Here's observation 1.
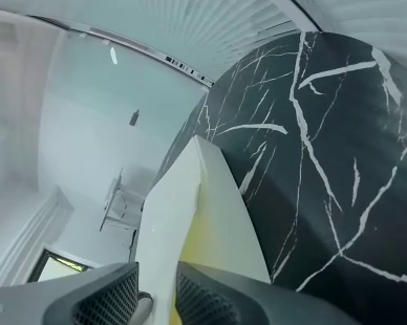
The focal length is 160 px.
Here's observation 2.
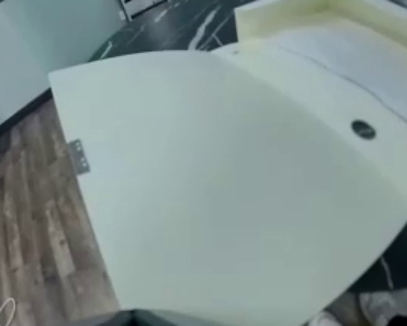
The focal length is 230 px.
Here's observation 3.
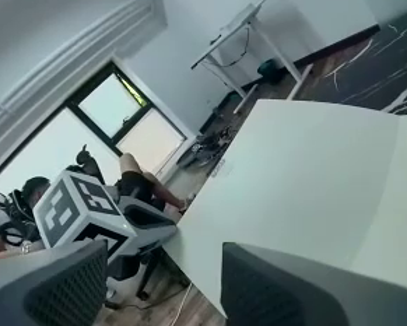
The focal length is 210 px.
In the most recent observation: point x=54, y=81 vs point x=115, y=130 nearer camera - point x=54, y=81
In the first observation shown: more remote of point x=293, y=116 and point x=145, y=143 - point x=145, y=143
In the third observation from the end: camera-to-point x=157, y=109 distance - 2.0 meters
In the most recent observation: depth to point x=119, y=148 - 2.9 meters
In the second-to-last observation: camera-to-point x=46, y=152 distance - 1.4 meters
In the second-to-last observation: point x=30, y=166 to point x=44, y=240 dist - 0.7 meters
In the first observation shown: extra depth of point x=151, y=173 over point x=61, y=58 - 1.1 meters
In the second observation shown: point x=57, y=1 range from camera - 1.4 meters
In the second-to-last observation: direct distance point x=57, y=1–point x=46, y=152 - 1.2 meters
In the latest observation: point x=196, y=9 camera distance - 2.3 meters
